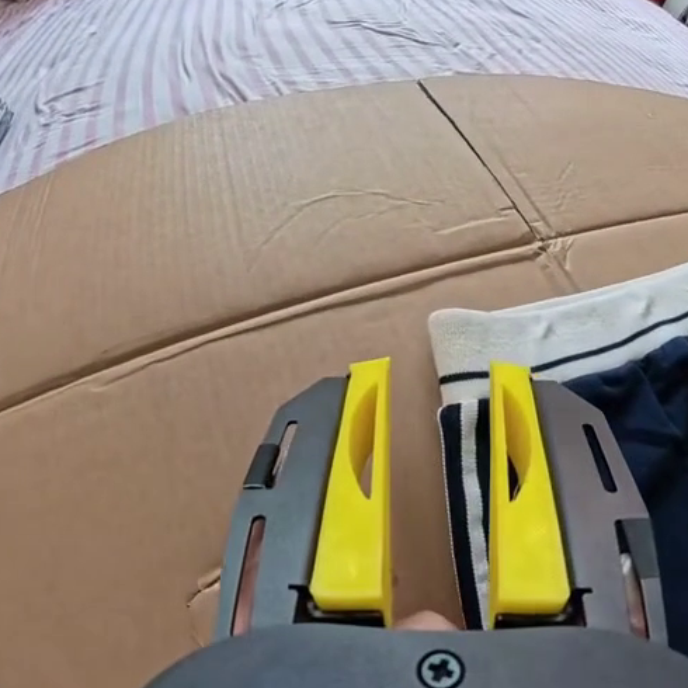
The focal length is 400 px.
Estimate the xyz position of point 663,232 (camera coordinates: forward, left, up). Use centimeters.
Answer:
(36.7, -38.1, 14.6)

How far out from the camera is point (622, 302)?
301mm

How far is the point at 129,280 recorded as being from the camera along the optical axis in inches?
13.51

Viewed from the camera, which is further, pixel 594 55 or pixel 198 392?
pixel 594 55

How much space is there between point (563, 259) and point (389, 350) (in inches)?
8.05

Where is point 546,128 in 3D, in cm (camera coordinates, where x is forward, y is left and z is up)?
(45.1, -26.4, 30.4)

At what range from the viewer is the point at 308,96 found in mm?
469

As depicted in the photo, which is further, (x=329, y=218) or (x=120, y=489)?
(x=329, y=218)

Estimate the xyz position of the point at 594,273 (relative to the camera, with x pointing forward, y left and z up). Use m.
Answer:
(0.336, -0.245, 0.075)

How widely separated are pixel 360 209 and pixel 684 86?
3.673 ft

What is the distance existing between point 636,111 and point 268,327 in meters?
0.725

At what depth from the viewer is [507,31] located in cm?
70.4

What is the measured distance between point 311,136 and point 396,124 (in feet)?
0.344

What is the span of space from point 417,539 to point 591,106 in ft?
2.233

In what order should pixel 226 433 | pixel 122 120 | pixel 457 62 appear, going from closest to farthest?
pixel 226 433 → pixel 122 120 → pixel 457 62

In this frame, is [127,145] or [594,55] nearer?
[127,145]

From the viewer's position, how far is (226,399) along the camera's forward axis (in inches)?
11.45

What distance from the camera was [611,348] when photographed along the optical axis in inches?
10.97

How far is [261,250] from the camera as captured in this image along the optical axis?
1.152ft

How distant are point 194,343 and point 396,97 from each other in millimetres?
405

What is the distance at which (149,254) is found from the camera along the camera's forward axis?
35.5cm

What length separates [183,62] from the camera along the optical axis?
598 mm

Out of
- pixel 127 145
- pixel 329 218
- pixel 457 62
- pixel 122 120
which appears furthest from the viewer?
pixel 457 62
